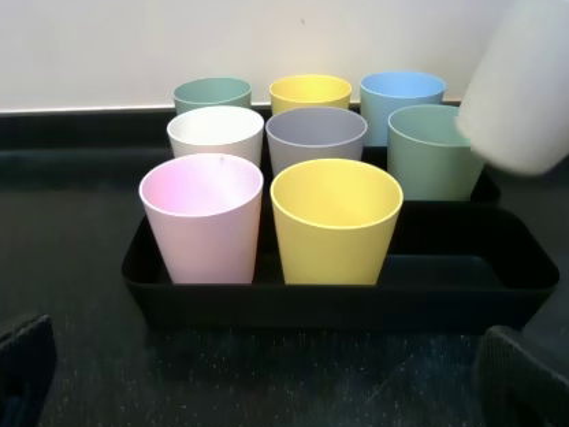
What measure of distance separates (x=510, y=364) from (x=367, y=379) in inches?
7.52

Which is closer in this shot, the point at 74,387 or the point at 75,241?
the point at 74,387

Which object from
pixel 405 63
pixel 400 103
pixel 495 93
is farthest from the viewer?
pixel 405 63

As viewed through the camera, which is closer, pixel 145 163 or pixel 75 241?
pixel 75 241

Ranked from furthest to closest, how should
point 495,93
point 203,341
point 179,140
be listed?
1. point 179,140
2. point 203,341
3. point 495,93

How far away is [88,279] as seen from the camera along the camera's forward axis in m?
0.329

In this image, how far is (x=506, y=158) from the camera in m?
0.253

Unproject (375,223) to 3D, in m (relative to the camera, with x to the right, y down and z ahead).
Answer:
(0.047, 0.005, 0.238)

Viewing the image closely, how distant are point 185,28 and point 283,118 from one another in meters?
0.172

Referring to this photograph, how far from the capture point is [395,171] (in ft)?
1.189

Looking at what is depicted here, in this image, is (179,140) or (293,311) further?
(179,140)

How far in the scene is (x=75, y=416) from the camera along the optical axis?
0.769 feet

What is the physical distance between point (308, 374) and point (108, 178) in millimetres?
313

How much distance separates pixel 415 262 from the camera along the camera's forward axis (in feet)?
1.126

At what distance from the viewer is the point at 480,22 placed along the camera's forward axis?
17.50 inches

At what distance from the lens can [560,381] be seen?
7.1 cm

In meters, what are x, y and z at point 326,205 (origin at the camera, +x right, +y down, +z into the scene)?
(0.027, -0.005, 0.305)

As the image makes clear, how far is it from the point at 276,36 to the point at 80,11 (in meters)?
0.207

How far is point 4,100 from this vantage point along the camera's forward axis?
48.9cm

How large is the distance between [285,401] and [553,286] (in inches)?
6.48

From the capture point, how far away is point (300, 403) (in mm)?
246

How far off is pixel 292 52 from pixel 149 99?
6.58 inches

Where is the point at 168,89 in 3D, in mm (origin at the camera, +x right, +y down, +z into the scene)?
(-130, -139, 486)
